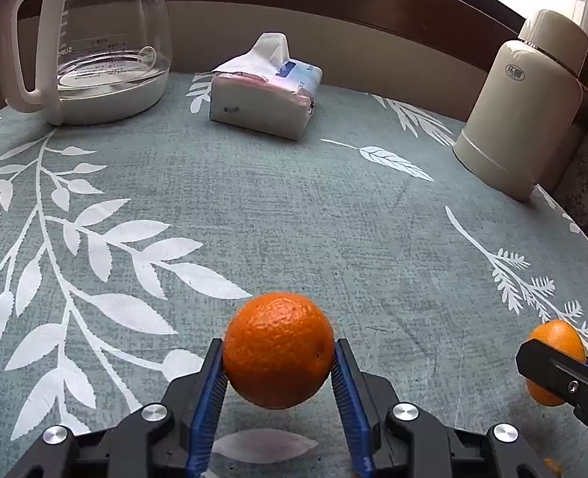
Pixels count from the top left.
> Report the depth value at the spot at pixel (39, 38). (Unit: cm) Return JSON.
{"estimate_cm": 20.2}
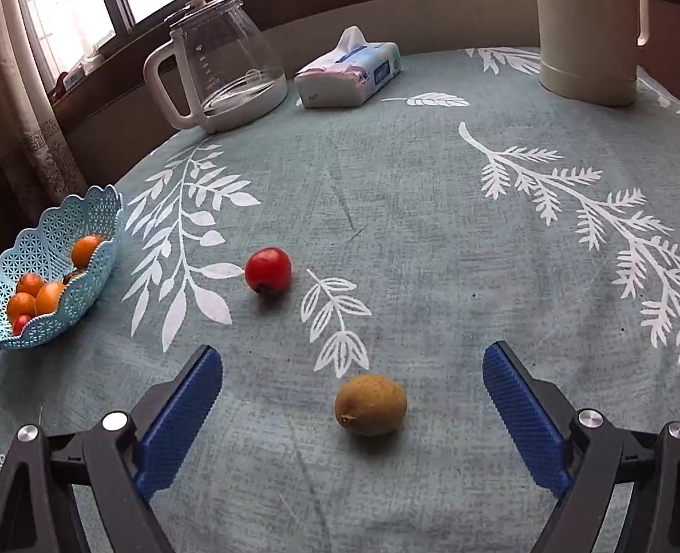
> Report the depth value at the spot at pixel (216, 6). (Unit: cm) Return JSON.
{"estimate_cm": 35.3}
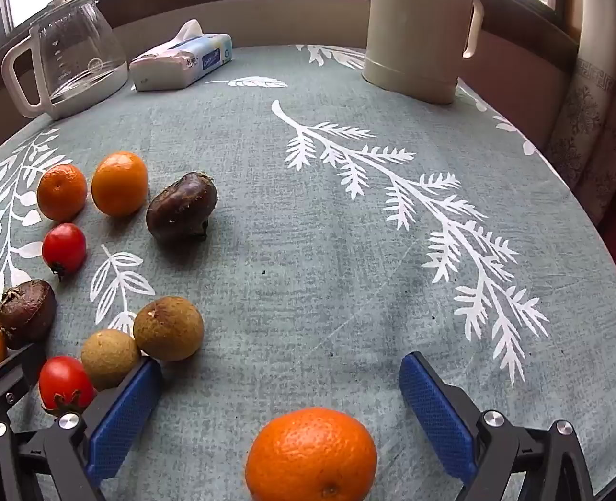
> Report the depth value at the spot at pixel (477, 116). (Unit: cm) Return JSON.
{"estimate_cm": 28.2}
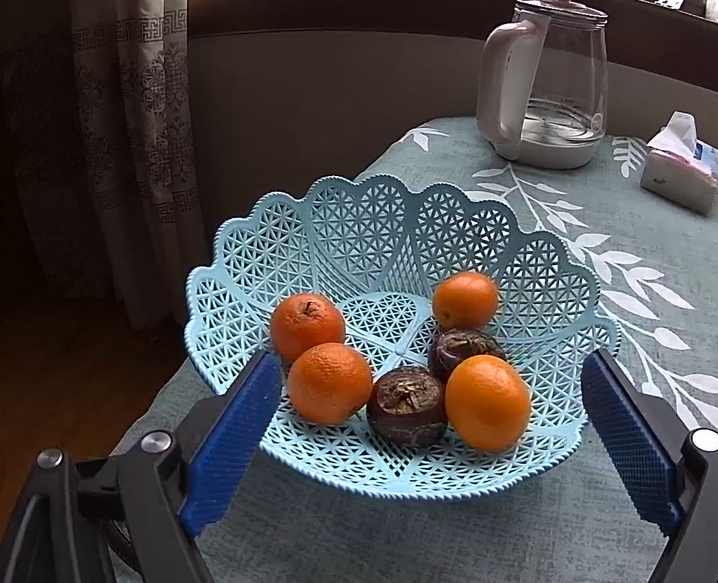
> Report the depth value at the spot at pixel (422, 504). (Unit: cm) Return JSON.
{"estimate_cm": 17.4}
